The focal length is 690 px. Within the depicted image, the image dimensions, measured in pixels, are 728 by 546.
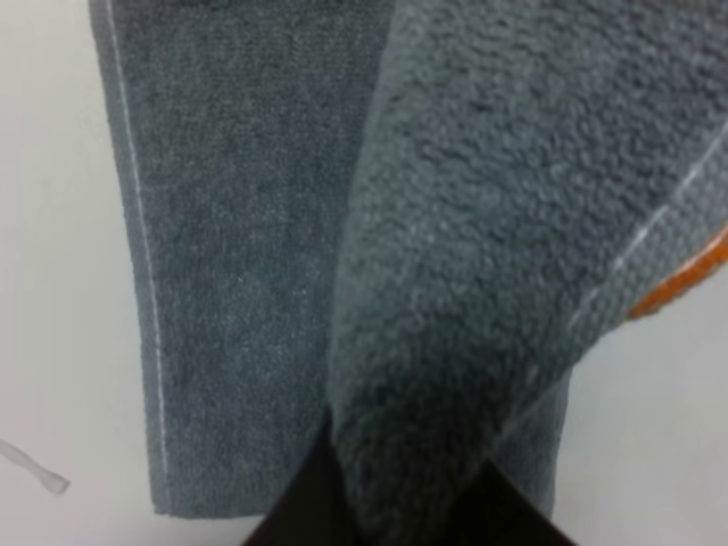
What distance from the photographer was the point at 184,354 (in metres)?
0.205

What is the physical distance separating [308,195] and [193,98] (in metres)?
0.041

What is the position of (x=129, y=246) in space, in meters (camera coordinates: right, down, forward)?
(-0.067, -0.008, 0.197)

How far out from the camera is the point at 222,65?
189mm

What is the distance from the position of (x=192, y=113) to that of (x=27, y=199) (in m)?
0.051

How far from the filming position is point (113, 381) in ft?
0.691

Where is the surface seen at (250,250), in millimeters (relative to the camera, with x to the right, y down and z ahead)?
(-34, -7, 202)

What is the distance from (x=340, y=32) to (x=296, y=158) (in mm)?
37

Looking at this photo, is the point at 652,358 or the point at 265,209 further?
the point at 652,358

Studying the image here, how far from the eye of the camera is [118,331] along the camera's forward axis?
0.207 m

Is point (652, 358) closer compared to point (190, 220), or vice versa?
point (190, 220)

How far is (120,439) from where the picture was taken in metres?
0.217

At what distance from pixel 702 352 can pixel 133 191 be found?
0.205 metres

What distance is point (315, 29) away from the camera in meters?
0.192

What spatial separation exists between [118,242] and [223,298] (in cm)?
3.3

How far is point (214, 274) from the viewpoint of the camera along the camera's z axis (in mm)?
201

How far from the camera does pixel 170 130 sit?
0.190 meters

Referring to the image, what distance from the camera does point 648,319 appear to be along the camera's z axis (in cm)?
24.7

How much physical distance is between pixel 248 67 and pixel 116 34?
3.4 cm

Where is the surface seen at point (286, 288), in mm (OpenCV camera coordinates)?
(-24, 4, 207)
